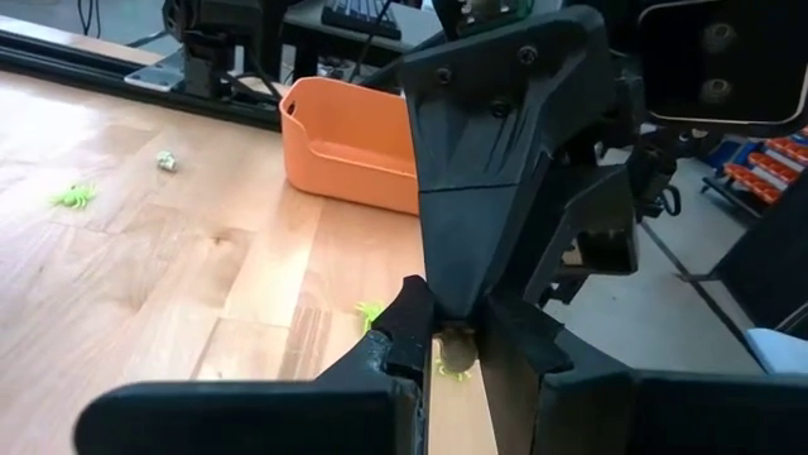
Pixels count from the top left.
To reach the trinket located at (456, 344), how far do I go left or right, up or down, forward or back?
right by 0.2 cm / down by 0.4 cm / back by 1.4 cm

